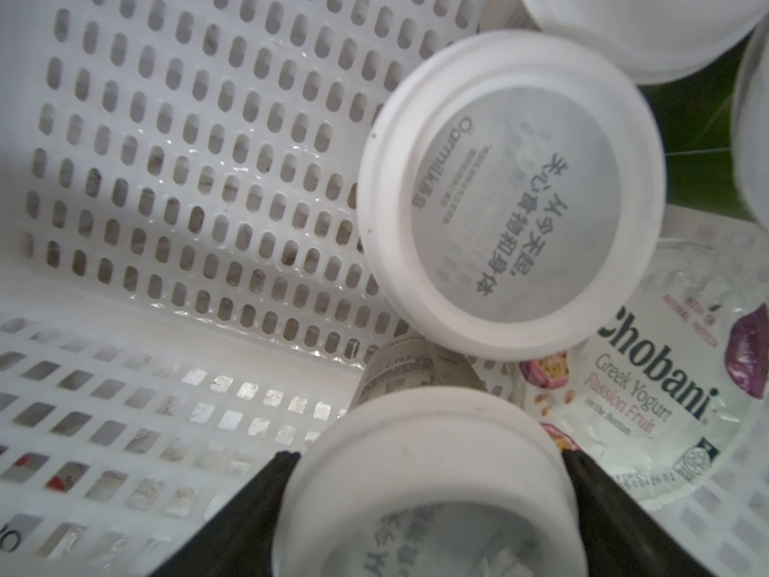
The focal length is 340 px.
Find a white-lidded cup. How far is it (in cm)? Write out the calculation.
Pixel: (511, 180)
Edge pixels: (361, 164), (660, 226)
Apparent span = √((660 − 361)² + (226 − 164)²) = 305 px
Actual span ≈ 6.7 cm
Depth = focal length × actual span ÷ apparent span = 340 × 6.7 ÷ 305 = 7.5 cm
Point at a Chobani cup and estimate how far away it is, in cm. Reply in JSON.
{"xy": [650, 397], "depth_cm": 11.6}
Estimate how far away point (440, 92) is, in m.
0.067
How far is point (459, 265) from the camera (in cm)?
7.9
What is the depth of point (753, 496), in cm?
11.8
